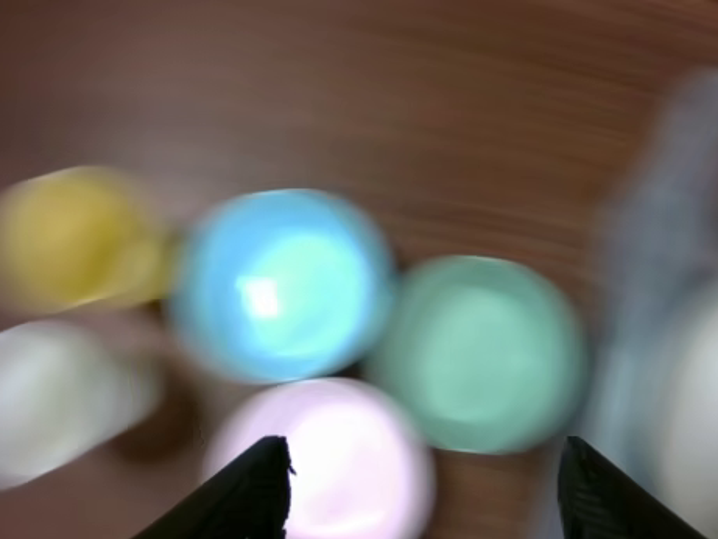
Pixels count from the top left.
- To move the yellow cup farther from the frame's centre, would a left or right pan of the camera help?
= right
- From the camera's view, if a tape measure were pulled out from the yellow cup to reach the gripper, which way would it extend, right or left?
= right
